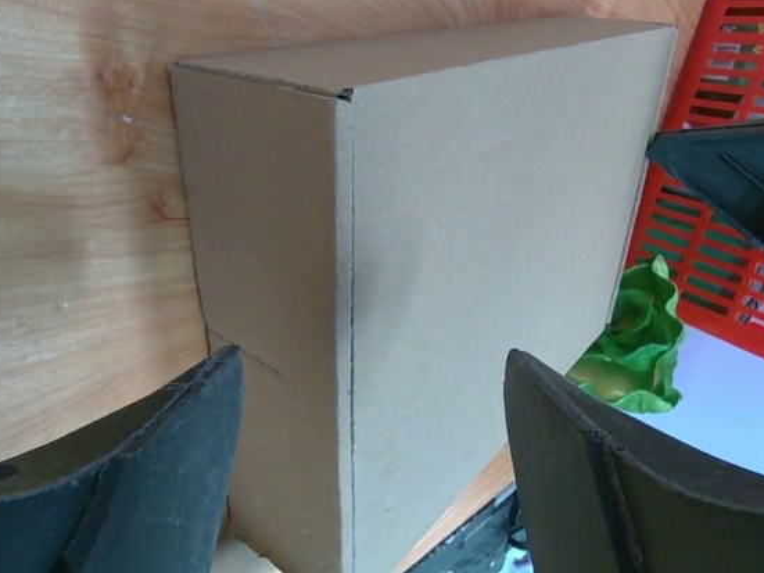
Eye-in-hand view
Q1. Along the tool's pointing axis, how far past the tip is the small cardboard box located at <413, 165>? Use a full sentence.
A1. For the fingertips to be even with the small cardboard box located at <413, 165>, the arm must advance 4.1 centimetres.

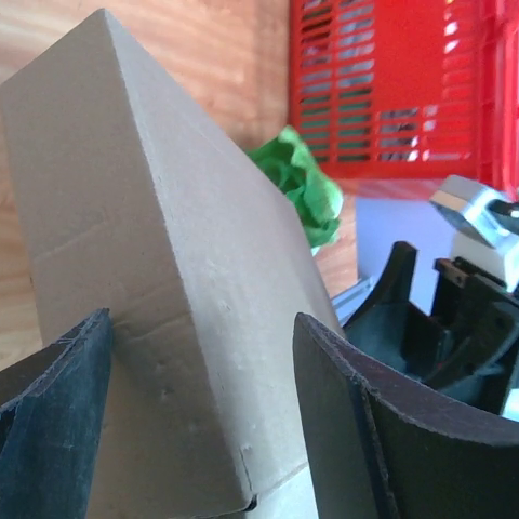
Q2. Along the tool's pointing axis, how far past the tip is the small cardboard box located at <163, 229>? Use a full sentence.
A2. For the fingertips to be even with the small cardboard box located at <163, 229>, the arm must advance 2.5 centimetres.

